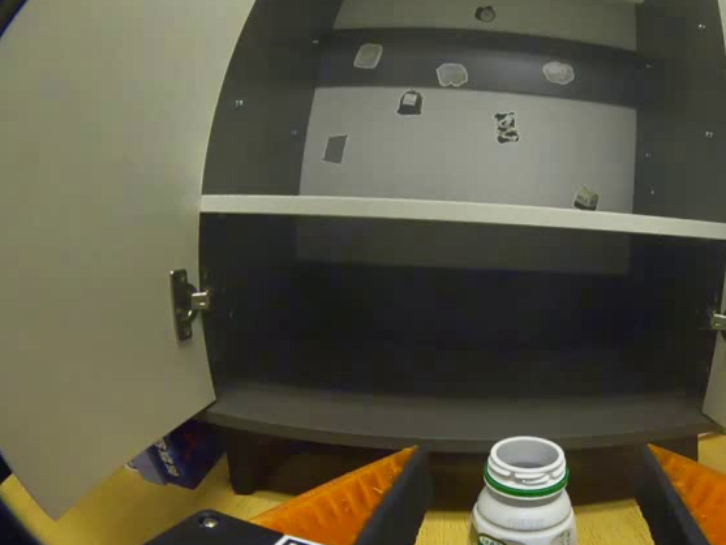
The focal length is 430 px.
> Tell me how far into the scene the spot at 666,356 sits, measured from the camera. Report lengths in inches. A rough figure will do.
14 in, roughly.
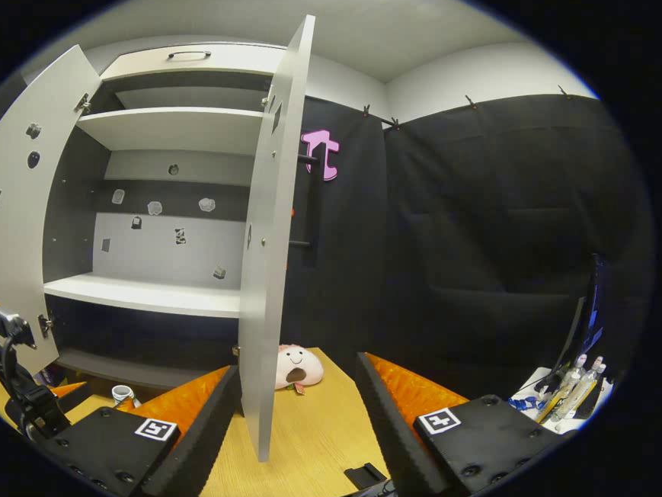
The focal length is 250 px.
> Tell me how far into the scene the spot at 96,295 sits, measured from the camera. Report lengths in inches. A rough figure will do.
11 in, roughly.
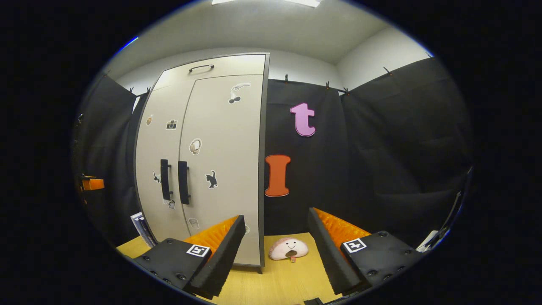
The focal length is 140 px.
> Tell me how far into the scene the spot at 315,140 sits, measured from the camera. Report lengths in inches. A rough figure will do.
35 in, roughly.
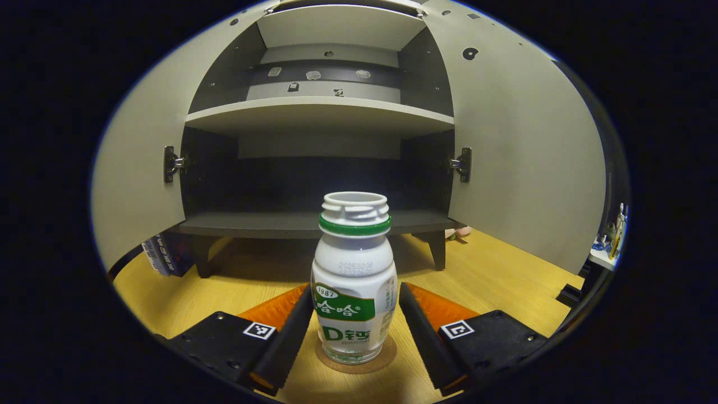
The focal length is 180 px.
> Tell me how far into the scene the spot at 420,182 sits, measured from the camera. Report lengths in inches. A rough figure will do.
15 in, roughly.
